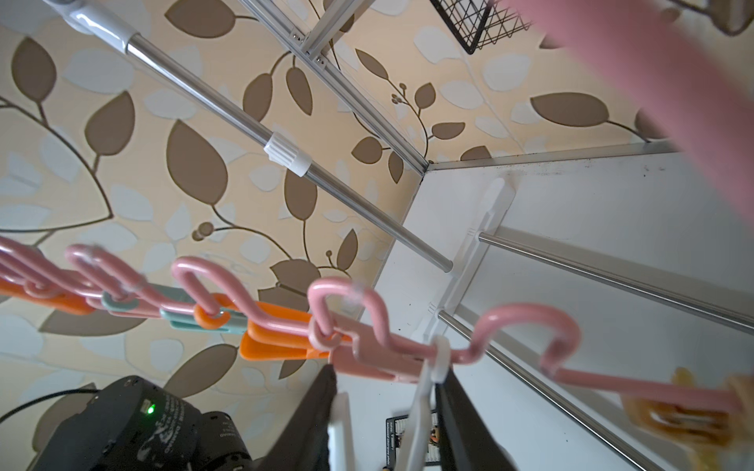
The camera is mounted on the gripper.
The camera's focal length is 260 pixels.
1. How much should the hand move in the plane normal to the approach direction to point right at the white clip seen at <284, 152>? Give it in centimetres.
11.4 centimetres to the left; 2.9 centimetres up
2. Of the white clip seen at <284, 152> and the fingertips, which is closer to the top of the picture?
the white clip seen at <284, 152>
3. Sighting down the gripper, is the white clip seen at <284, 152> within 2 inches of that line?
nope
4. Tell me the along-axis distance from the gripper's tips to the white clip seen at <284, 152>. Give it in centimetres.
23.8 centimetres
